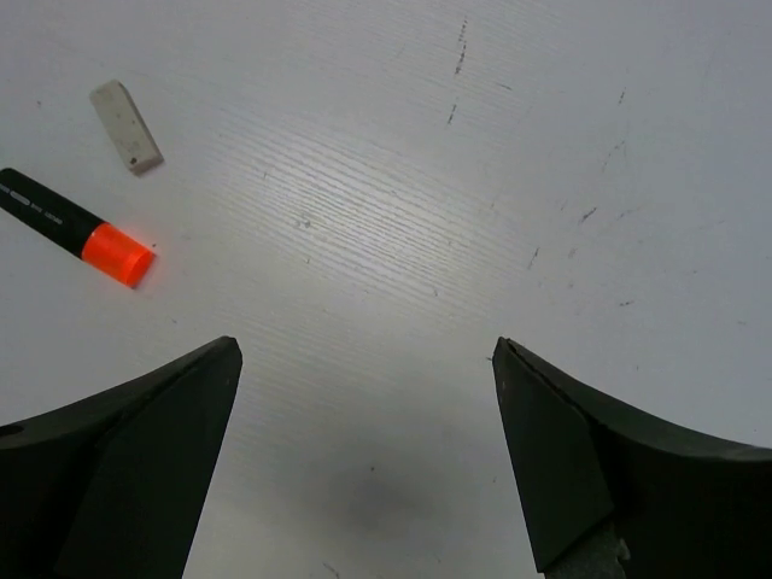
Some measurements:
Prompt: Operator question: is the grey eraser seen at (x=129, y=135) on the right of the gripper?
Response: no

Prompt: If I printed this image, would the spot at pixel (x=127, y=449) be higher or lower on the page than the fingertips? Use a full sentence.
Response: In the image, the spot at pixel (x=127, y=449) appears lower than the fingertips.

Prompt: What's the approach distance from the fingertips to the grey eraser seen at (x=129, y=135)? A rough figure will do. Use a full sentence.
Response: Along the tool axis, the grey eraser seen at (x=129, y=135) sits beyond the tool tip by 17 cm.

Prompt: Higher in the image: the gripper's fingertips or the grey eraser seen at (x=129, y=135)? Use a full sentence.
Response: The grey eraser seen at (x=129, y=135) is higher in the image.

